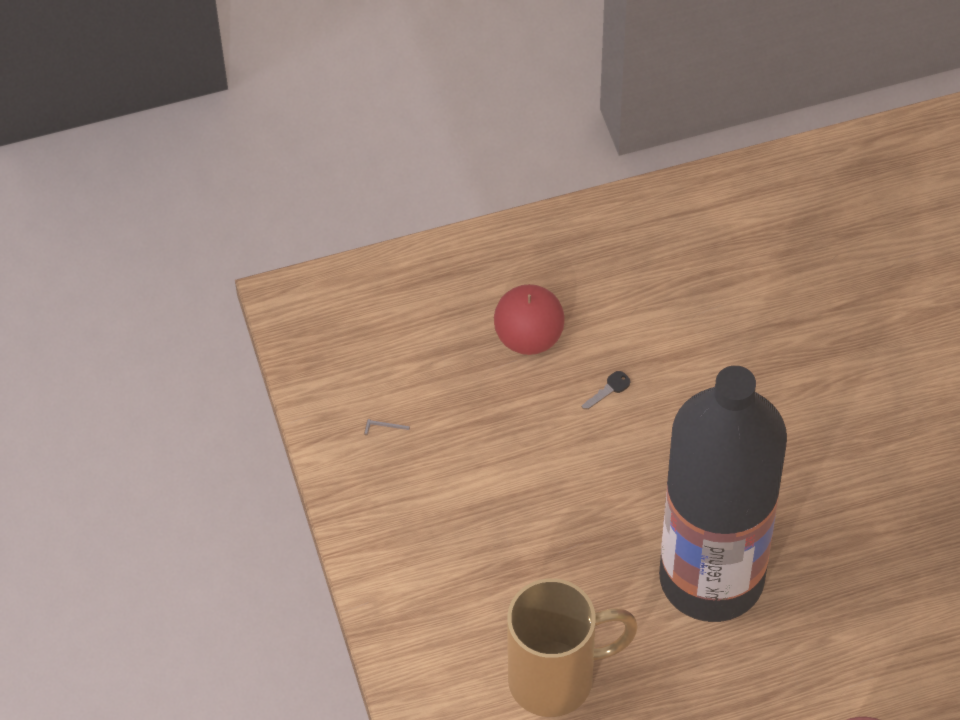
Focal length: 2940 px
Find the depth of the mug at (557, 631).
(A) 7.8 ft
(B) 14.1 ft
(C) 4.4 ft
Answer: A
What's the straight distance from the key at (609, 388) over to the bottle at (721, 498)?
(A) 1.0 ft
(B) 0.7 ft
(C) 0.4 ft
(D) 0.3 ft
Answer: A
what is distance of pixel (691, 604) to the camera
(A) 7.9 ft
(B) 5.4 ft
Answer: A
Which has more distance from the camera: pixel (215, 633) or the bottle at (721, 498)?
(A) pixel (215, 633)
(B) the bottle at (721, 498)
Answer: A
Which is at a greater distance from the camera, pixel (351, 36) or pixel (730, 533)?
(A) pixel (730, 533)
(B) pixel (351, 36)
Answer: B
is the camera less than 5 ft away from the key at (609, 388)
(A) Yes
(B) No
Answer: B
Please tell me the depth of pixel (577, 251) as seen from the camera.
(A) 4.4 ft
(B) 8.6 ft
(C) 6.1 ft
(D) 3.1 ft
Answer: B
Given 14 ft, is pixel (548, 597) nearer the camera than that?
(A) No
(B) Yes
Answer: B
